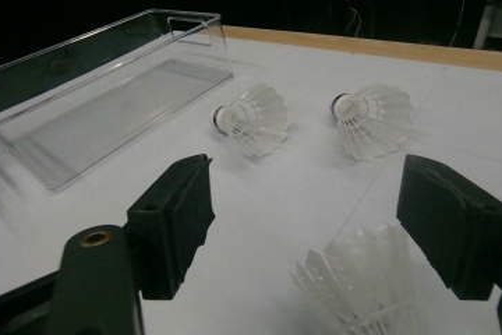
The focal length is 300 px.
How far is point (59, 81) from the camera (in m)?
0.394
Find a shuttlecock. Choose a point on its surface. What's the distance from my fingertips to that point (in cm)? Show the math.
Where the fingertips would meet: pixel (305, 185), depth ≈ 11.2 cm
Shuttlecock: pixel (363, 284), depth ≈ 12.9 cm
Ahead = object depth - fingertip depth = 12.9 - 11.2 = 1.7 cm
Right of the fingertips ≈ 2.6 cm
Down from the fingertips ≈ 4.3 cm
Total distance = sqrt(ahead^2 + right^2 + down^2) = sqrt(1.7^2 + 2.6^2 + 4.3^2) = 5.3 cm
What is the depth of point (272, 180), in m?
0.249
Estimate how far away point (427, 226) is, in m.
0.083
